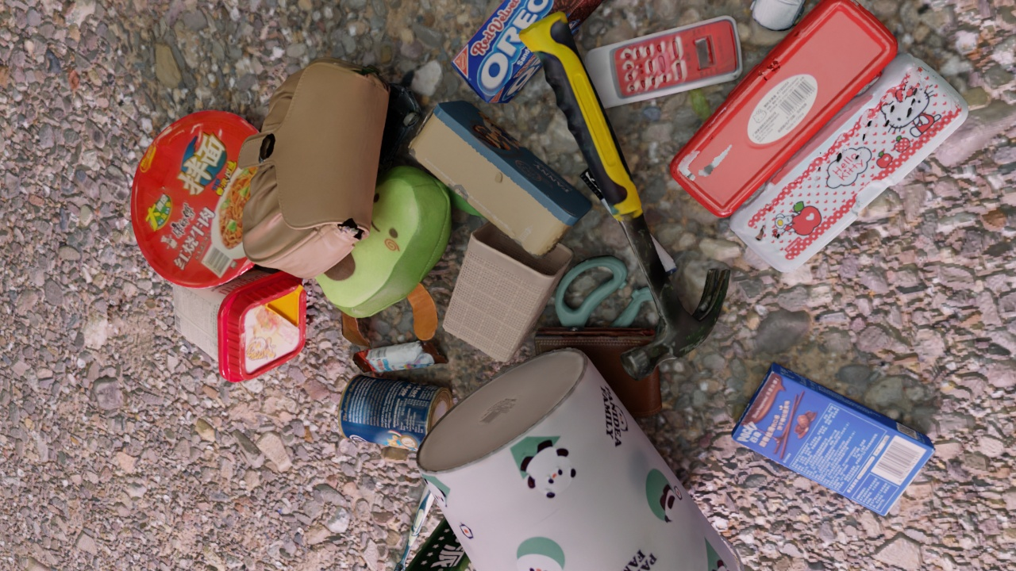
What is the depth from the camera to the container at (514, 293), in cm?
72.9
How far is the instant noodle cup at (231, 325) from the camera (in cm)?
83.5
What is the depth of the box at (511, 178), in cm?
69.4
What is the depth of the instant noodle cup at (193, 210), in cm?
80.0
